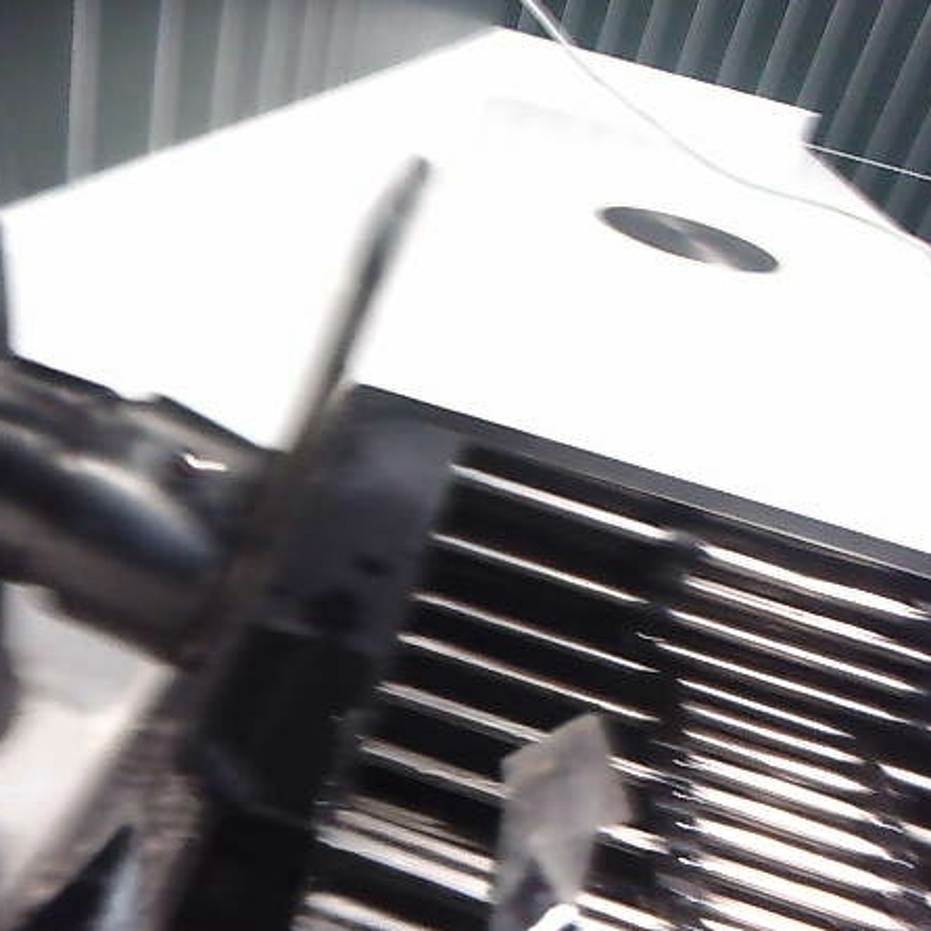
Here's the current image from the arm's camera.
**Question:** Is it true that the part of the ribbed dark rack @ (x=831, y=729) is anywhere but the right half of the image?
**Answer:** No.

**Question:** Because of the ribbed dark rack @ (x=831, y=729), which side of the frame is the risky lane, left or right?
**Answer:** Right.

